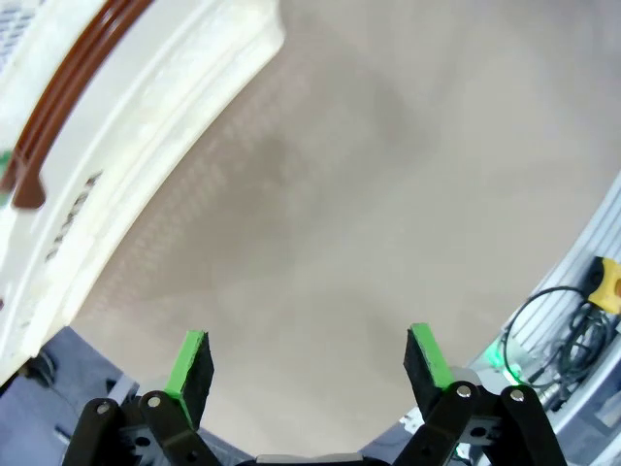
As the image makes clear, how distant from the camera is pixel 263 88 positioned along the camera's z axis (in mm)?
283

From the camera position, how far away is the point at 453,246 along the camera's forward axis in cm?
32.5

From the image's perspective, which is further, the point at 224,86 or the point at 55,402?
the point at 55,402

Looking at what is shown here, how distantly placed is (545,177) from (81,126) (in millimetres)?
390

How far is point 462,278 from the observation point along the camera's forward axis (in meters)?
0.334

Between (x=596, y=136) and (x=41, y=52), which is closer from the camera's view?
(x=41, y=52)

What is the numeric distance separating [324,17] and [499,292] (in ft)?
1.066

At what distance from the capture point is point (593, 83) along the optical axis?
27.7 centimetres

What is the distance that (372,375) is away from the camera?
0.362 m

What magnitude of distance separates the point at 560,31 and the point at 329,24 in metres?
0.259

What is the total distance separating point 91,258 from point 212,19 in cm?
23.3

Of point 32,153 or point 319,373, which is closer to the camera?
point 32,153

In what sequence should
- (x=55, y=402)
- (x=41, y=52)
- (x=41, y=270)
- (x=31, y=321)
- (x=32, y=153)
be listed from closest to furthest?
(x=32, y=153) → (x=41, y=270) → (x=31, y=321) → (x=41, y=52) → (x=55, y=402)

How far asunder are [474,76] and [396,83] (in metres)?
0.080

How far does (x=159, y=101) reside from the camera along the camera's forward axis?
178 mm

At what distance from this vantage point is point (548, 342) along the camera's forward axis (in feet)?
1.723

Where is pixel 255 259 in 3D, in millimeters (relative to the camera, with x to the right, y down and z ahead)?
(-50, 19, 324)

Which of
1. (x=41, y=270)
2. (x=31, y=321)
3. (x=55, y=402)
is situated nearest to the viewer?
(x=41, y=270)

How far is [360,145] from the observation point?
29.8 cm

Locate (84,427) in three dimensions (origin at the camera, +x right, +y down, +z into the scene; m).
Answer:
(-0.063, 0.053, 0.075)

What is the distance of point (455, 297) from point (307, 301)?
0.153 metres

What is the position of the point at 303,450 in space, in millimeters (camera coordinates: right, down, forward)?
(-8, 269, 392)

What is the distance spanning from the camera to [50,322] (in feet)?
0.870
